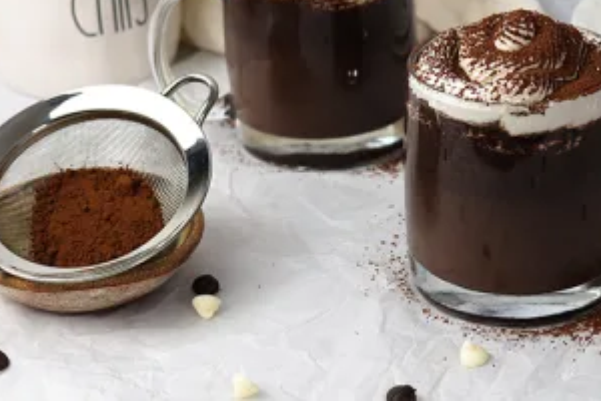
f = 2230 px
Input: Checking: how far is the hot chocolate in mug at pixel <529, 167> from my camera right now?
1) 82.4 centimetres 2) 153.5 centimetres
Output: 1) 82.4 centimetres
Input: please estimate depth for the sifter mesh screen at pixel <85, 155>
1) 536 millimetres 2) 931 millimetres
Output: 2) 931 millimetres
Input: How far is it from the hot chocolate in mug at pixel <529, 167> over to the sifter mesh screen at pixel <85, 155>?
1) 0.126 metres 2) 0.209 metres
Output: 2) 0.209 metres
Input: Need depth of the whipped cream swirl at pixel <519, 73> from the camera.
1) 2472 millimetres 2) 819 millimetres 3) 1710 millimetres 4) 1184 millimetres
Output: 2) 819 millimetres
